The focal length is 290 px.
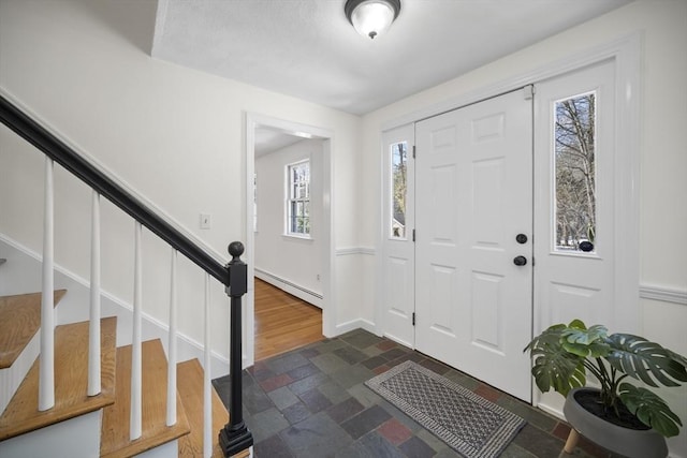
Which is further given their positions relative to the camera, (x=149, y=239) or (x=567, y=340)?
(x=149, y=239)

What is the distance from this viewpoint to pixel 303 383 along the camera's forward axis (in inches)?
84.7

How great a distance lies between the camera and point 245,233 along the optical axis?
2.37 m

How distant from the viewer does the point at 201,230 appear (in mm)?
2182

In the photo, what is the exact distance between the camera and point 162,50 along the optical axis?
1.90 metres

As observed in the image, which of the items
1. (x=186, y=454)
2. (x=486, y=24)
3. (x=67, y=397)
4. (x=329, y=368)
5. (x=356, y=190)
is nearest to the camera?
(x=67, y=397)

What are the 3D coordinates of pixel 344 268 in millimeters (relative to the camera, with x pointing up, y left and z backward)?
(-424, -6, -3068)

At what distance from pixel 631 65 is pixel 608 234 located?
2.90 feet

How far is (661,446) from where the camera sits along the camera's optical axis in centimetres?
119

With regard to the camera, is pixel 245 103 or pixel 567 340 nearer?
pixel 567 340

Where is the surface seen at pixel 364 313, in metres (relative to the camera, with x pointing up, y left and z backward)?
(-0.94, -0.23, -3.17)

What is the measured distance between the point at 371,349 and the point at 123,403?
191 centimetres

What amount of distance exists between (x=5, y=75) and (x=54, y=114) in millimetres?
252

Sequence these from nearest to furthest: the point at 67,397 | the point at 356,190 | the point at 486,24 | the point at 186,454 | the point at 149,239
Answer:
the point at 67,397
the point at 186,454
the point at 486,24
the point at 149,239
the point at 356,190

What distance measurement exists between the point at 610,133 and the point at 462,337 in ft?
5.41

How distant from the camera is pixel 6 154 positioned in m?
1.57

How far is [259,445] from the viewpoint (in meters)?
1.58

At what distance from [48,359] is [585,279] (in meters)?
2.47

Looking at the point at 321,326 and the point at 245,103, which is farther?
the point at 321,326

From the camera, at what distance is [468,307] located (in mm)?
2248

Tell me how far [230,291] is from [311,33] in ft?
5.15

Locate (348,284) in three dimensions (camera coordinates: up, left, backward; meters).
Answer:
(-0.60, -0.05, -3.10)

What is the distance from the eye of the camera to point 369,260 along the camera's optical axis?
10.2 ft
